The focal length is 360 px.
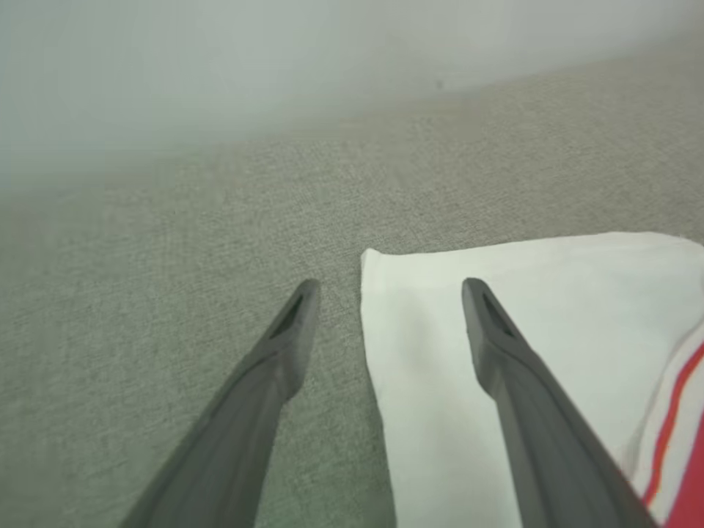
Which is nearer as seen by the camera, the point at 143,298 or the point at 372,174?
the point at 143,298

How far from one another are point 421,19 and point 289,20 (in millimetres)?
114

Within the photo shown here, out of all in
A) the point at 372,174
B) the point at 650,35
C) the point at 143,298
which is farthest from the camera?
the point at 650,35

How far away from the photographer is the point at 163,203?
17.4 centimetres

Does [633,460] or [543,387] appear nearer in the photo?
[543,387]

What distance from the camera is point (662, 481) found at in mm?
99

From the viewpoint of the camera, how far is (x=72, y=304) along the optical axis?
0.14 metres

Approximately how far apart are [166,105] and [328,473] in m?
0.28

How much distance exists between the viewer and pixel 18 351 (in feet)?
0.41

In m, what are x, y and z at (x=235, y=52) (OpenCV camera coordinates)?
(-0.086, -0.155, 0.263)

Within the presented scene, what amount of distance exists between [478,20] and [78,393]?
384 mm

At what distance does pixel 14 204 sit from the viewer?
176 mm

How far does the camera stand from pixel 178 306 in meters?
0.14

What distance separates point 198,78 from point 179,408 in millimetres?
245

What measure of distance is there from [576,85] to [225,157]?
0.876ft

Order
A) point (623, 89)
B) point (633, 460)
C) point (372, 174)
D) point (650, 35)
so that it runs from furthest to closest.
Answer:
point (650, 35), point (623, 89), point (372, 174), point (633, 460)

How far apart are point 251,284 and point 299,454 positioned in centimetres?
6.4

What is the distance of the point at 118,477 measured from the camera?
10.2 centimetres

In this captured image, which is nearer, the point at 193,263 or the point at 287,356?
the point at 287,356

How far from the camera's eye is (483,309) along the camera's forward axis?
88 millimetres

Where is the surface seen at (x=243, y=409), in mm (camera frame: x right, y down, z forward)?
(-20, 27, 69)

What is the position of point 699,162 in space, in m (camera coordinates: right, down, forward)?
(0.219, -0.064, 0.200)

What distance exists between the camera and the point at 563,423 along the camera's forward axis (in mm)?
60
